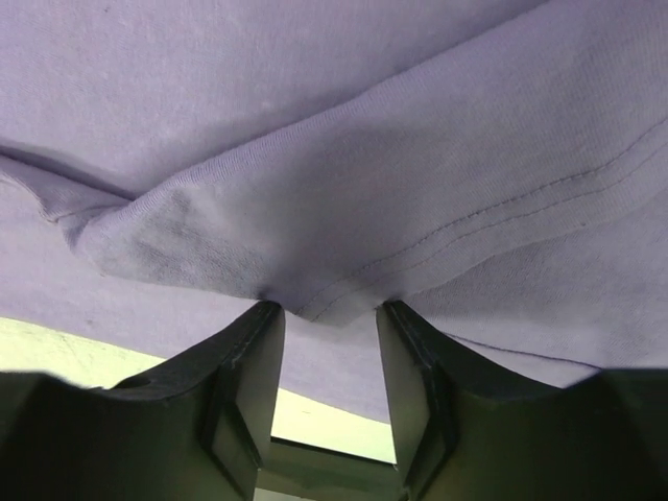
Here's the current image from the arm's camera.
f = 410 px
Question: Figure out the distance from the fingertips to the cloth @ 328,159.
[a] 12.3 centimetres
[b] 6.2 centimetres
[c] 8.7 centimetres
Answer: b

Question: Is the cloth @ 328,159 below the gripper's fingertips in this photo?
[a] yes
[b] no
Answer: b

